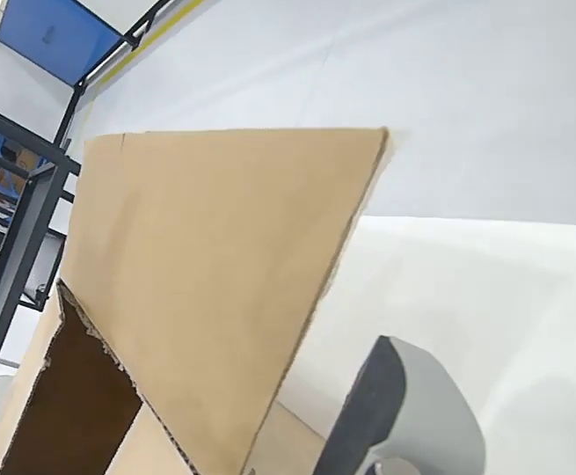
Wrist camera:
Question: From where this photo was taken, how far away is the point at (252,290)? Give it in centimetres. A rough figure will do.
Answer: 12

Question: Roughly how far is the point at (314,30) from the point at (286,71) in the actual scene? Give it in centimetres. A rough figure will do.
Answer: 18

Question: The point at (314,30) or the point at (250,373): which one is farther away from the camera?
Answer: point at (314,30)

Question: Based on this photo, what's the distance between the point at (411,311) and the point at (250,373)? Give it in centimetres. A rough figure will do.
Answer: 19

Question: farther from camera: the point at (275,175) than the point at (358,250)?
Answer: No.

